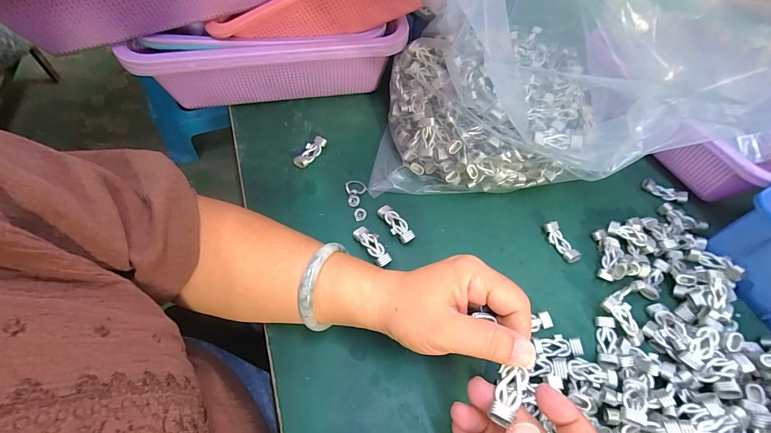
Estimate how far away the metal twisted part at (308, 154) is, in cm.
39.9
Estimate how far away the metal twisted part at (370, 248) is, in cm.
33.5
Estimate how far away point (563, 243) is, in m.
0.35
